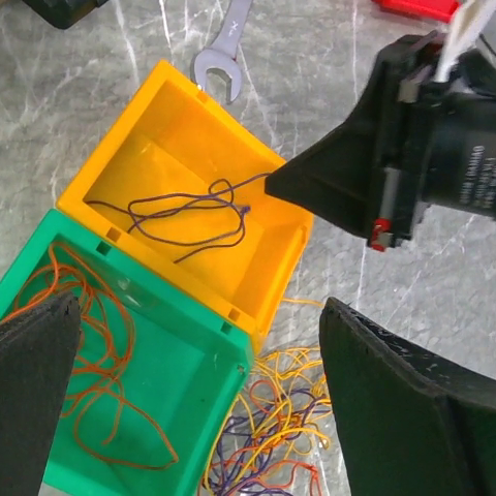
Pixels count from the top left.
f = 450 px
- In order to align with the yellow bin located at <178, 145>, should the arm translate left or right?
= left
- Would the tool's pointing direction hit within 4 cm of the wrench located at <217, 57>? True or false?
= false
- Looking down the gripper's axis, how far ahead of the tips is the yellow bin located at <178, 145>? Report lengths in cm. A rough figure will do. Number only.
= 20
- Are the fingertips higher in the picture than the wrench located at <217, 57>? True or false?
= false
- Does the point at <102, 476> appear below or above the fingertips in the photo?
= below
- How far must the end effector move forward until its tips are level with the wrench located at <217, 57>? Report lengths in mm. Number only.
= 295
